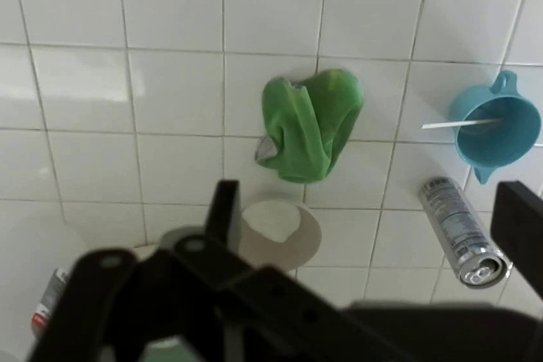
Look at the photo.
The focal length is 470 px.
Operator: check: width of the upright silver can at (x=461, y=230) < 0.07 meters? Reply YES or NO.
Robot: YES
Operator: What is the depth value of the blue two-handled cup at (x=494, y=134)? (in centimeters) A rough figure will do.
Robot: That's 60 centimeters.
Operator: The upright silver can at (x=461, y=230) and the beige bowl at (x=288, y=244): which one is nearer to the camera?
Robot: The upright silver can is closest.
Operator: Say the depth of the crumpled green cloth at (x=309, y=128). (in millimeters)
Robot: Depth: 567 millimeters.
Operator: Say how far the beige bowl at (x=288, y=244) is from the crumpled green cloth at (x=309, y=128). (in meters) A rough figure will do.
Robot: It's about 0.19 meters.
